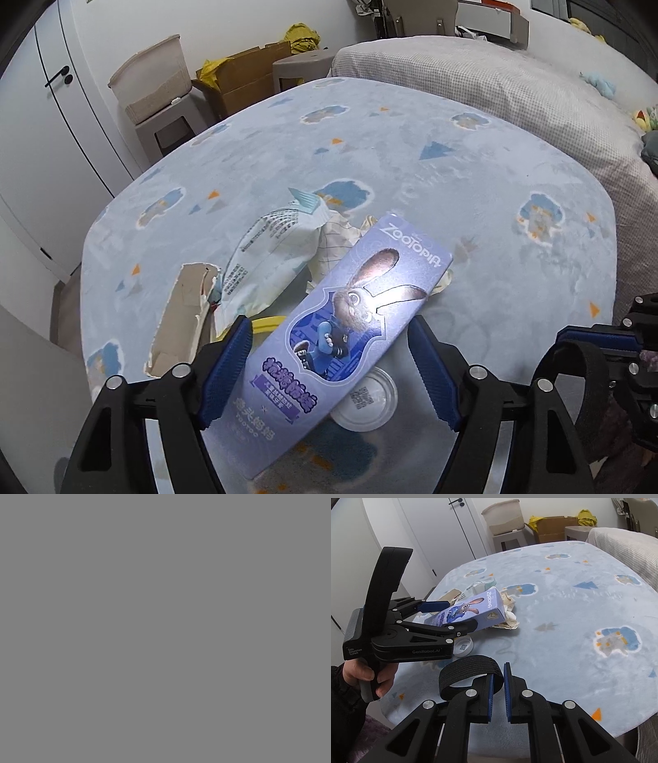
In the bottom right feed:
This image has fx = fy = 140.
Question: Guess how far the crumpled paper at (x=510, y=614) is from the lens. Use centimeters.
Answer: 20.1 centimeters

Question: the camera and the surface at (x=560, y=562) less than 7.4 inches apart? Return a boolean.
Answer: false

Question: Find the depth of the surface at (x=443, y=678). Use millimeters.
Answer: 106 millimeters

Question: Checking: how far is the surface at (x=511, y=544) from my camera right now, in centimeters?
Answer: 111.2 centimeters

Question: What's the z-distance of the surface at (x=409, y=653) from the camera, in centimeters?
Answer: 10.7 centimeters

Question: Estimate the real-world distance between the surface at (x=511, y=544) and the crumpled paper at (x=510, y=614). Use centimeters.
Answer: 121.0 centimeters

